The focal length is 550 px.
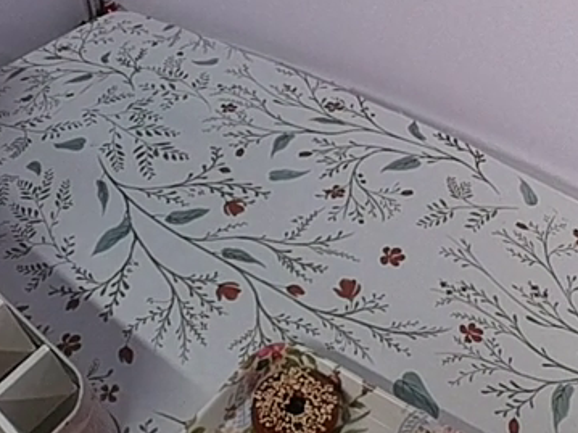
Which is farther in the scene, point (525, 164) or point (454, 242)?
point (525, 164)

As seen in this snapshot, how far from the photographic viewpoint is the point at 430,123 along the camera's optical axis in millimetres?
472

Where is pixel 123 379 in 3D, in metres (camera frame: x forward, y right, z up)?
(0.295, -0.094, -0.093)

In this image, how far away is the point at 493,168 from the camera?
41.2cm

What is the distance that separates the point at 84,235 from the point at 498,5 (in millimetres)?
350

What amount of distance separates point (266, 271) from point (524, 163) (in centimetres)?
23.5

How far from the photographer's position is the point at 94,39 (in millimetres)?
601

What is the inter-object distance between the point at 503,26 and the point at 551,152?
0.356 feet

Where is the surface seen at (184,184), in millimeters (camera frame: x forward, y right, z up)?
(409, -79, 24)

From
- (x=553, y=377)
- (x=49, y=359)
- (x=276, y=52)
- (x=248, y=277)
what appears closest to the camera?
(x=49, y=359)

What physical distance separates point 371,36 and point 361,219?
18.7 centimetres

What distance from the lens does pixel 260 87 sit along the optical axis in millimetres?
502

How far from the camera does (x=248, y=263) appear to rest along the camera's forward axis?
35.4 cm

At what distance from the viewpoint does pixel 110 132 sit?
0.46 metres

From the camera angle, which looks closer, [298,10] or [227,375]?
[227,375]

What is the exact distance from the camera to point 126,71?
1.771 ft

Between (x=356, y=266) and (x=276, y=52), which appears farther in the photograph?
(x=276, y=52)

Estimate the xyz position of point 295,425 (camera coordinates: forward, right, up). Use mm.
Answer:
(255, 4, -102)

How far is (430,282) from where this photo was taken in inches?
13.26

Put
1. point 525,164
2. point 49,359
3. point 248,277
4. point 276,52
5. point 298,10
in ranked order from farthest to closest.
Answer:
point 276,52
point 298,10
point 525,164
point 248,277
point 49,359

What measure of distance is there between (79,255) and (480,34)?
34.3 cm

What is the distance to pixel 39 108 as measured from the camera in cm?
49.9

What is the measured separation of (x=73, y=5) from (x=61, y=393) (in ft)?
1.97
